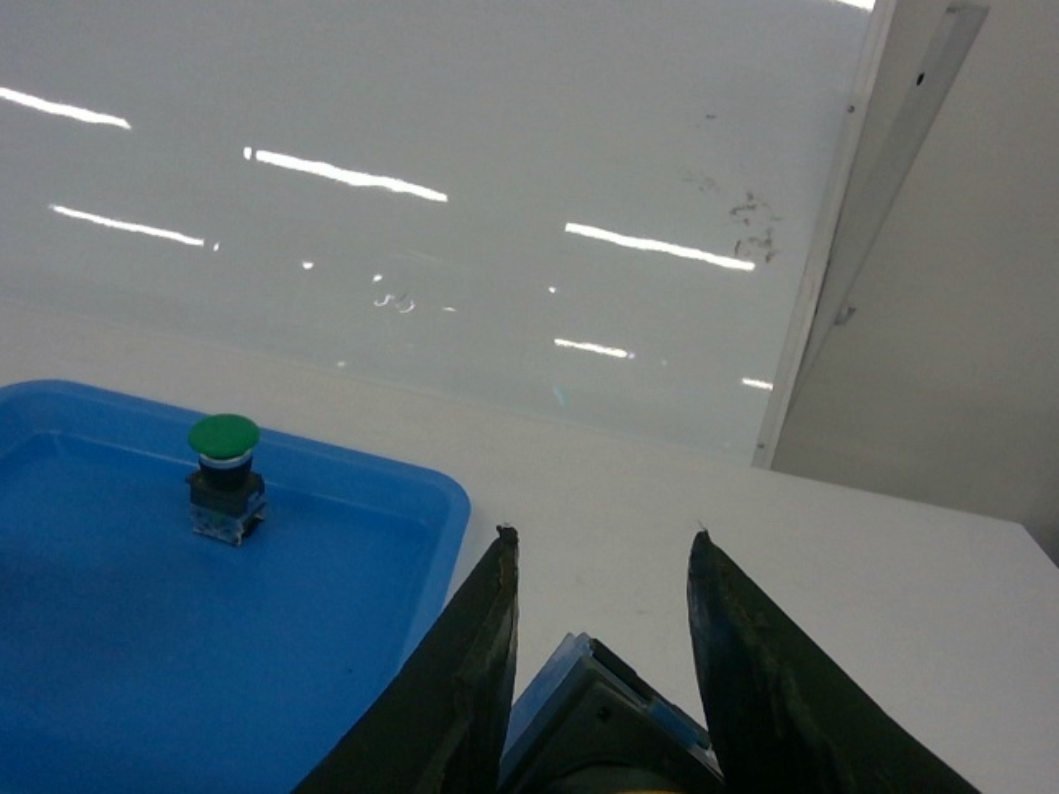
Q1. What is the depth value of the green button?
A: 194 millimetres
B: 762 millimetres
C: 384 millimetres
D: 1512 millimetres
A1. C

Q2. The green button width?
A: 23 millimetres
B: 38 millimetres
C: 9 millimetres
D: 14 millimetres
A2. B

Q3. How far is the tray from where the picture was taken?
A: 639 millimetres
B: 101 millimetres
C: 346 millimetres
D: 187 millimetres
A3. C

